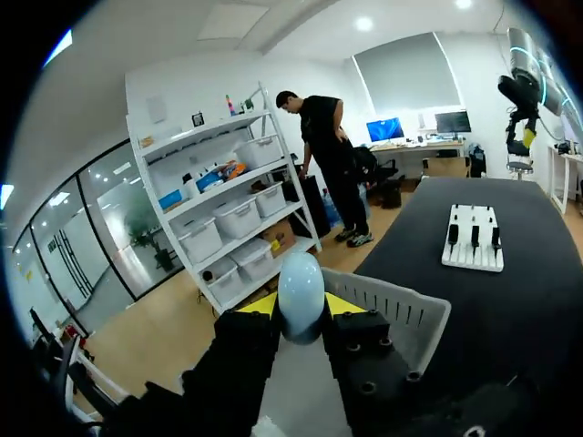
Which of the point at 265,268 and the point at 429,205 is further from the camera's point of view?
the point at 265,268

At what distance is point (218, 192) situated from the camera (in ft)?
4.15

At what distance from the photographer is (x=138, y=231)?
1818 mm

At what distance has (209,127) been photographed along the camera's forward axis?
118.9 cm

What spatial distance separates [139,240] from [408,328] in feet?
9.46

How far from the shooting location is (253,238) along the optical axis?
1727mm

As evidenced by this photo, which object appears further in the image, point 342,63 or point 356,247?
point 342,63

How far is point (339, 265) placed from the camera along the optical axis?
1634mm

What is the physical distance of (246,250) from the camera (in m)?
1.56

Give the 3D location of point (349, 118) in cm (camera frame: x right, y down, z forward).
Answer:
(80.2, -170.8, 276.8)

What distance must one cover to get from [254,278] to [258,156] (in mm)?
981

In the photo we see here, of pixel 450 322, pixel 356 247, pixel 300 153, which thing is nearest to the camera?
pixel 450 322

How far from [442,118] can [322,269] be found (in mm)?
2873

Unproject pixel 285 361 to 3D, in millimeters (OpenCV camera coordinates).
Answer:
(-25, 232, 257)

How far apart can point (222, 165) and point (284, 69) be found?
1.77 metres

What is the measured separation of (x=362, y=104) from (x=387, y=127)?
0.68 m

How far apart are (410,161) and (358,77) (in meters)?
1.72

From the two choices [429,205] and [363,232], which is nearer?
[429,205]

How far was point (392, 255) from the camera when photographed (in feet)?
1.40

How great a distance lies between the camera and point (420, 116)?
86.47 inches

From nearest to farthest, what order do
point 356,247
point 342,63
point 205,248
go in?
point 205,248 → point 356,247 → point 342,63

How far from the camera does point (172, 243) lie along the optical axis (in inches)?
41.74

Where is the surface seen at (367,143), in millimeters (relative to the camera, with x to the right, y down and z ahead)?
(1159, -1370, 2991)
